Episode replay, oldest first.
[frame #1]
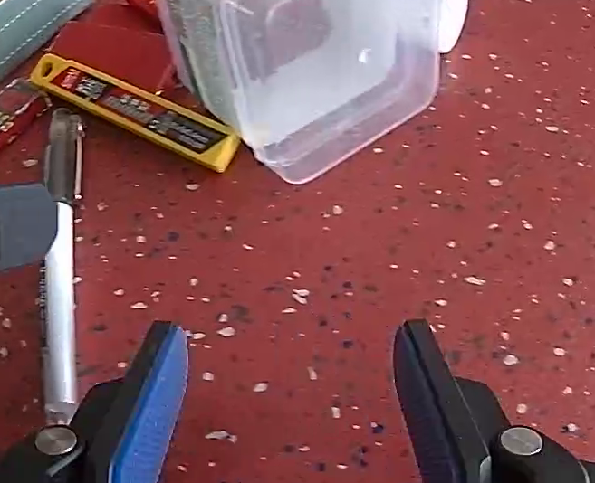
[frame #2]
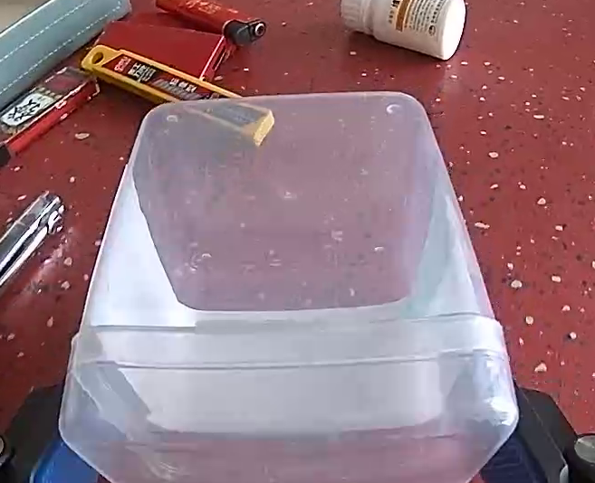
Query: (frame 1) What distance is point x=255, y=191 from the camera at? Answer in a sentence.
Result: Point x=255, y=191 appears at a camera distance of 0.184m.
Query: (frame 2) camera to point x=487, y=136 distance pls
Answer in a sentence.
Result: From where the picture was taken, point x=487, y=136 is about 0.219m away.
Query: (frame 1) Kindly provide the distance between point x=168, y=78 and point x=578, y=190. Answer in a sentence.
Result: A straight line from point x=168, y=78 to point x=578, y=190 would be 0.158m long.
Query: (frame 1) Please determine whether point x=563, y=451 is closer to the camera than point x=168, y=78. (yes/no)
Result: yes
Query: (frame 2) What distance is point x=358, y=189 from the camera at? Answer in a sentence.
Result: The distance between the lens and point x=358, y=189 is 0.110m.
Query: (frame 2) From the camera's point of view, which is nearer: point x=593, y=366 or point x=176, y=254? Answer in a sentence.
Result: Between point x=593, y=366 and point x=176, y=254, the lens is nearest to point x=176, y=254.
